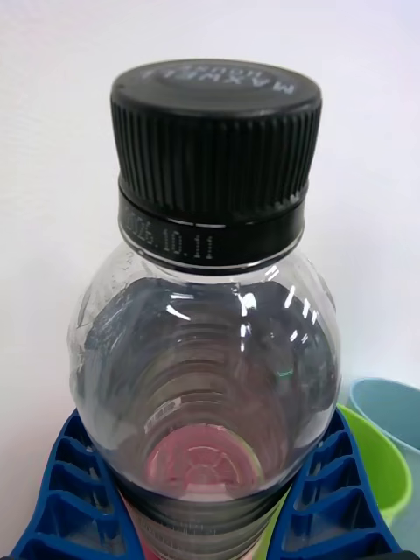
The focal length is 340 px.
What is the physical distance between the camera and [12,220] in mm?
262

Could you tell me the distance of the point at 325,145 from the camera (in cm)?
36.3

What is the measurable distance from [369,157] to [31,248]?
14.31 inches

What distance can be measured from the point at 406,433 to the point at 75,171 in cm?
53.1

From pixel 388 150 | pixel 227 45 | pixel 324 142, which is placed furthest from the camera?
pixel 388 150

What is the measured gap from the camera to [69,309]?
0.294m

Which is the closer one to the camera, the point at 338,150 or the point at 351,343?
the point at 338,150

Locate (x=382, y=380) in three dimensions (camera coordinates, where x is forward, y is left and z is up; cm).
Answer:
(50.0, -25.5, -14.4)

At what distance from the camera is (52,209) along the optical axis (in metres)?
0.271

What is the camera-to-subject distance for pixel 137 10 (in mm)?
266

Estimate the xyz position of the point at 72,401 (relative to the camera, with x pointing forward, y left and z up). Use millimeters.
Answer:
(322, 128, -112)

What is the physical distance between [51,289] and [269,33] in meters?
0.297

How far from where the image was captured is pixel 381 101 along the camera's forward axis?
14.85 inches

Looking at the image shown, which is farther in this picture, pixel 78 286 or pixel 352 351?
pixel 352 351

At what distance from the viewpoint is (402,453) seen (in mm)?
362

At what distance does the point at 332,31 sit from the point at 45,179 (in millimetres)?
305

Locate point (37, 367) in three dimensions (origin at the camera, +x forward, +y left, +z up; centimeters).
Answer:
(29.7, 14.9, -7.5)

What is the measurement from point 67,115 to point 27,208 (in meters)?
0.078

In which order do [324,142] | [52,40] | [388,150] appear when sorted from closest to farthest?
[52,40], [324,142], [388,150]

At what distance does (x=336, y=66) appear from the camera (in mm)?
343

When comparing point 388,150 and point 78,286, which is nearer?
point 78,286

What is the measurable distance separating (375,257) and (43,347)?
1.292 feet

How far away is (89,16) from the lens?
0.832 feet
